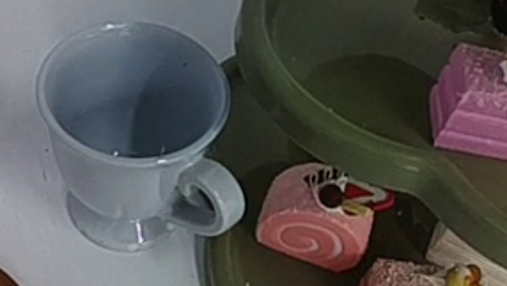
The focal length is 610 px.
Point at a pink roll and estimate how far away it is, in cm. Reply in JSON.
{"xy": [312, 219], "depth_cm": 30.0}
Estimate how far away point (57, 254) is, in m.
0.292
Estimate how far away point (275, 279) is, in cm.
31.3
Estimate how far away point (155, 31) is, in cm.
28.8
